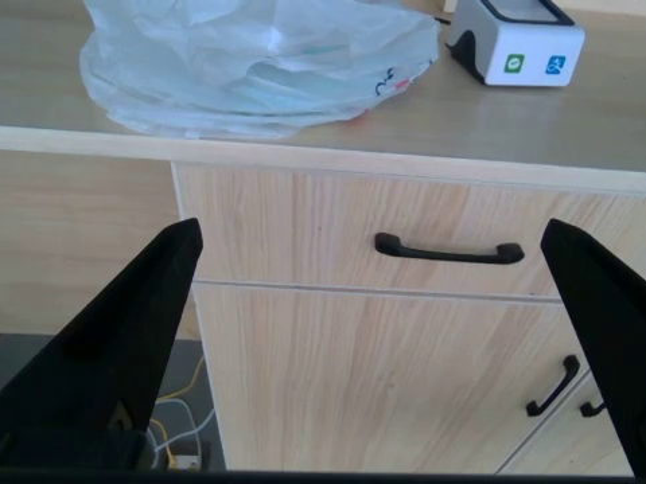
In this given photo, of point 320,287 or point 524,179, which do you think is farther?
point 320,287

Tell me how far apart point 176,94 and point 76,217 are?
2.881 ft

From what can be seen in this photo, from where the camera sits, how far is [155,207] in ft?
3.49

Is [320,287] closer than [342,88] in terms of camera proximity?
No

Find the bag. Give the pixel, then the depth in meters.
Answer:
[256, 61], 0.307 meters

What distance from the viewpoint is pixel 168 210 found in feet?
3.50

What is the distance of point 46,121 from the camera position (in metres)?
0.37

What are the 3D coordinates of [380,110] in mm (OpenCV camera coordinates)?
(54, -118, 395)

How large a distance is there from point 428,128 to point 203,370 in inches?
44.36

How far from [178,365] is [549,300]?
1.12m

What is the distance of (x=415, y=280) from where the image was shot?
0.45 meters

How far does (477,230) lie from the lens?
1.338ft

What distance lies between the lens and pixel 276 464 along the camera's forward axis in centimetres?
77.5

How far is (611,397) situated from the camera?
0.09m

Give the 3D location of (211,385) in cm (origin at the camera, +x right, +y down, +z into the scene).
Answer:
(-15.0, 19.8, 60.8)

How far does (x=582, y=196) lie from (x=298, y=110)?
0.26 m

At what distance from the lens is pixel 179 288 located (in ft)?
0.38

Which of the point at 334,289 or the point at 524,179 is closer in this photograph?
the point at 524,179
